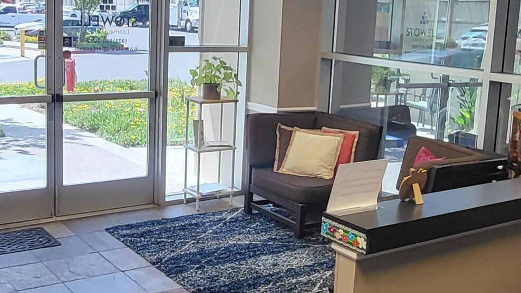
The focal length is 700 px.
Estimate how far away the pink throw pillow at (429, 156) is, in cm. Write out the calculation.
Opposite edges: (414, 159), (443, 159)
Actual span: about 19.7 cm
Apparent span = 443 - 414 = 29 px
Depth = focal length * actual span / apparent span = 700 * 19.7 / 29 = 475.5 cm
